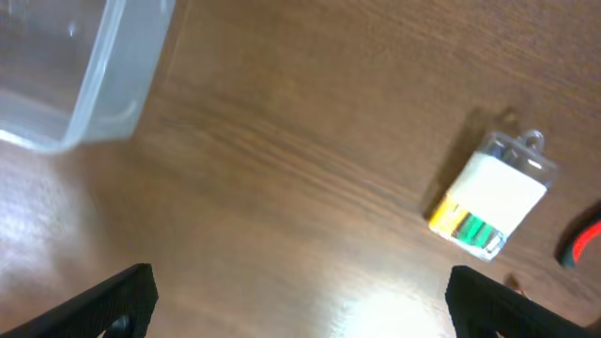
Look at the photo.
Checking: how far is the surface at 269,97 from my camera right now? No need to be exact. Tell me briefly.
Roughly 302 mm.
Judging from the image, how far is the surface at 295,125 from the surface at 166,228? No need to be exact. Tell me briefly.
Just about 170 mm.
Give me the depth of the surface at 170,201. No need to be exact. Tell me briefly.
Depth: 312 mm.
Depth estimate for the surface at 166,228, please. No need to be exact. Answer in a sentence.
It's about 314 mm away.
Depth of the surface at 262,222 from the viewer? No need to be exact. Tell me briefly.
Somewhere near 313 mm.
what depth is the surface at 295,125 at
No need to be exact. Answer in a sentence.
That's 305 mm.
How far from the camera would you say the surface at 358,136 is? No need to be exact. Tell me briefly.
306 mm, roughly.
